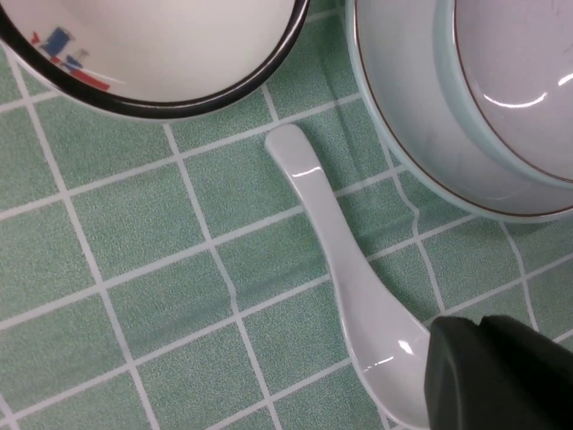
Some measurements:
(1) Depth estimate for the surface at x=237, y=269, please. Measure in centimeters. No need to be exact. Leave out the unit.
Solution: 24
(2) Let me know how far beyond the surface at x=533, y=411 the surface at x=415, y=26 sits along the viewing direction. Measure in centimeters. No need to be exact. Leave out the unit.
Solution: 15
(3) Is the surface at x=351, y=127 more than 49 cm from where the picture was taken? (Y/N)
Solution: N
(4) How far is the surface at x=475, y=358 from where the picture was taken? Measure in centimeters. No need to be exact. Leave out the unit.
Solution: 10
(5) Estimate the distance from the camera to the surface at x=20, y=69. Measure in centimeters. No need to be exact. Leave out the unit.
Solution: 21
